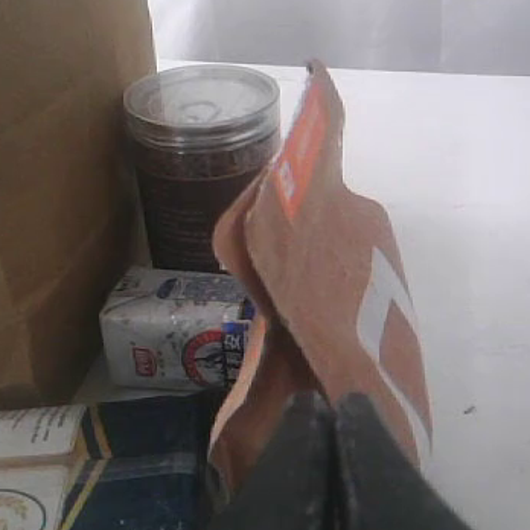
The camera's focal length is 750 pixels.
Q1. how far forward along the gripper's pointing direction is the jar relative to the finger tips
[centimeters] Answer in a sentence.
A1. Only counting the approach direction, the jar is forward of the fingertip plane by 24.4 cm.

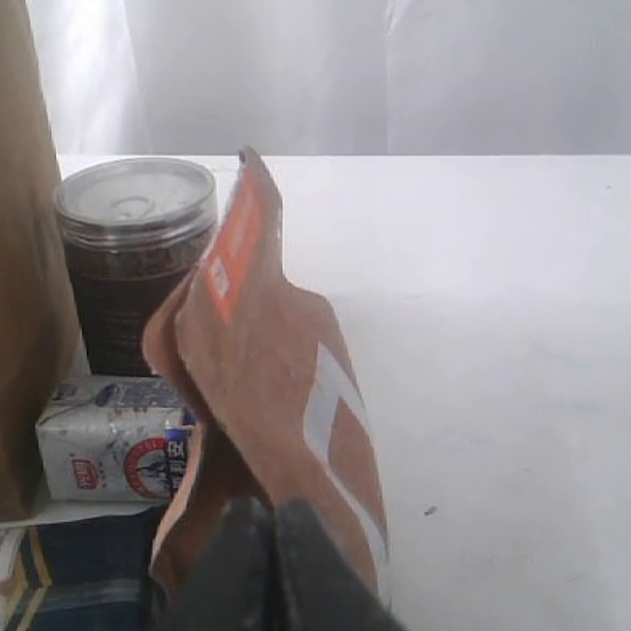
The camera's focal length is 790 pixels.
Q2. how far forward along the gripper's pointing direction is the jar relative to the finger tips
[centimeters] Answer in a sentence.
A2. Only counting the approach direction, the jar is forward of the fingertip plane by 24.5 cm.

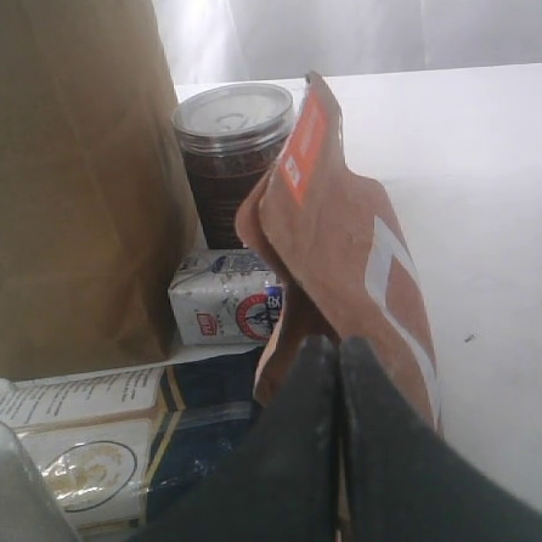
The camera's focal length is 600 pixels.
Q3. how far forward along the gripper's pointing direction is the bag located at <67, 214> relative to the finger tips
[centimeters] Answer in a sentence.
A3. Only counting the approach direction, the bag located at <67, 214> is forward of the fingertip plane by 18.2 cm.

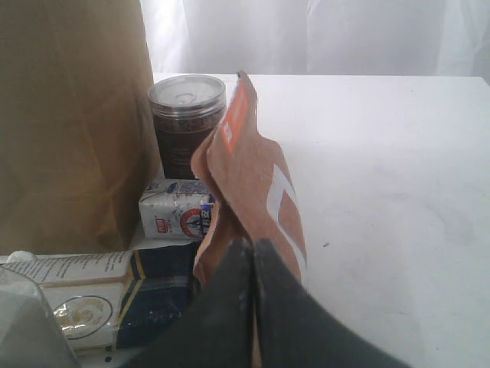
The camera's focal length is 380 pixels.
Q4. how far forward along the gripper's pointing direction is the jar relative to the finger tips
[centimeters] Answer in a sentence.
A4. Only counting the approach direction, the jar is forward of the fingertip plane by 24.3 cm.

